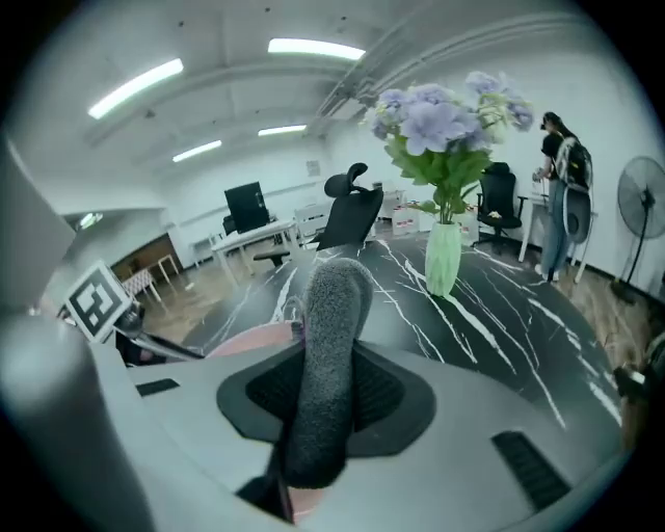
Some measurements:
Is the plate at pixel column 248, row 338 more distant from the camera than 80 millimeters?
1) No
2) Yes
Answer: 2)
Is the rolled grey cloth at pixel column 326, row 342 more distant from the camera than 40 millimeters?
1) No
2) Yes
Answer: 2)
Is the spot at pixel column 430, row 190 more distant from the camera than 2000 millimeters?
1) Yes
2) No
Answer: 1)
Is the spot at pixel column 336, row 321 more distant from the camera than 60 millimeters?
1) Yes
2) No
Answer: 1)
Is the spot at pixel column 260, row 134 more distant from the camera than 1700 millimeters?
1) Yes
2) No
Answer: 1)
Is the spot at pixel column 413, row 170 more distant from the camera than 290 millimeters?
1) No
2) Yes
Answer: 1)
